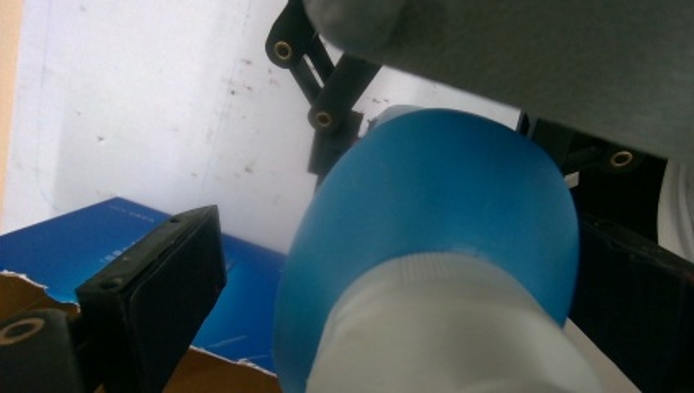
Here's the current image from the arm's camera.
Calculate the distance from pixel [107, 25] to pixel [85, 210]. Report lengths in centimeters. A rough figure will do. My estimate is 18cm.
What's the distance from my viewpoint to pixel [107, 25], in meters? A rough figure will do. Roughly 0.33m from the viewpoint.
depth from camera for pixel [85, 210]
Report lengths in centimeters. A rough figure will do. The depth is 33cm.
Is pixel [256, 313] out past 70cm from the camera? no
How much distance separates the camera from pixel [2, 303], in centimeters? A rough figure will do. Pixel [2, 303] sits about 28cm away.
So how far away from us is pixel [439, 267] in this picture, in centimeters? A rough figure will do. It's roughly 6cm from the lens.
